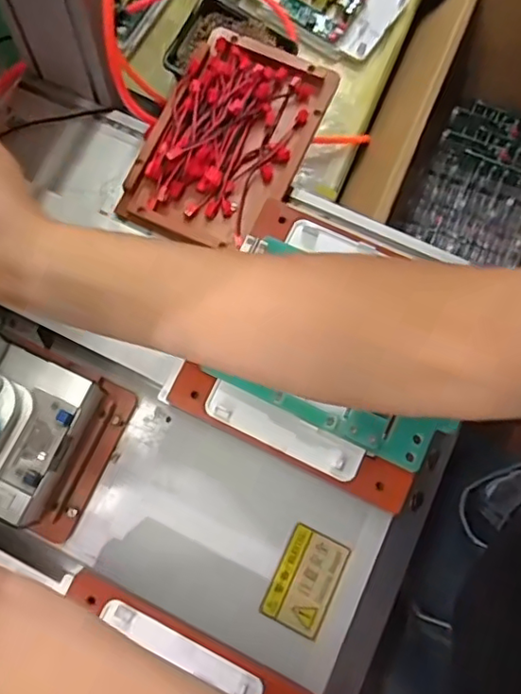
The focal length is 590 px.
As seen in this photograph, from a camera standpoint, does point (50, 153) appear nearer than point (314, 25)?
Yes

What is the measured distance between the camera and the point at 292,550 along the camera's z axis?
51.8 centimetres

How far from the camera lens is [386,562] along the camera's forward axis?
0.530 meters

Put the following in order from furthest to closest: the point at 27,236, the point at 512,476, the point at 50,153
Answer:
1. the point at 512,476
2. the point at 50,153
3. the point at 27,236

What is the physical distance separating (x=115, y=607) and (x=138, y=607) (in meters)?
0.017

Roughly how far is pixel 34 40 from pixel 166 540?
481 mm

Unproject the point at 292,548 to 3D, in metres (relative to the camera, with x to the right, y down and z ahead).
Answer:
(0.024, 0.172, 0.519)

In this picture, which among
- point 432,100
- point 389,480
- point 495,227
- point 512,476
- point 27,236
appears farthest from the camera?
point 495,227

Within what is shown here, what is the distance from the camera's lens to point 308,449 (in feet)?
1.563

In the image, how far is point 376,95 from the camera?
0.793 m

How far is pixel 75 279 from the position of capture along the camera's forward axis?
1.074ft

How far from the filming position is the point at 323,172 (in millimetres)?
749

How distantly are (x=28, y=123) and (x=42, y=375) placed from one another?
11.36 inches

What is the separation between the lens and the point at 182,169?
554 mm

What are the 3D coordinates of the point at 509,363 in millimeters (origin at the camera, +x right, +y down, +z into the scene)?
(125, 7, 318)

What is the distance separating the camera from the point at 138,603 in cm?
44.3

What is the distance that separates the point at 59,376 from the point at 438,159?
702mm

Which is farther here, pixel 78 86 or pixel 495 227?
pixel 495 227

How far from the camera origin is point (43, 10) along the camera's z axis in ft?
1.585

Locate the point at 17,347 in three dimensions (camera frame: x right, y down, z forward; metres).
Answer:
(-0.197, 0.000, 0.454)

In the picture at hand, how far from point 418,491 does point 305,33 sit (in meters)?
0.592

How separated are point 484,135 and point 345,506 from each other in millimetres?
648

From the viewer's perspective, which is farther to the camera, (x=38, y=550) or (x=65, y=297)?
(x=38, y=550)
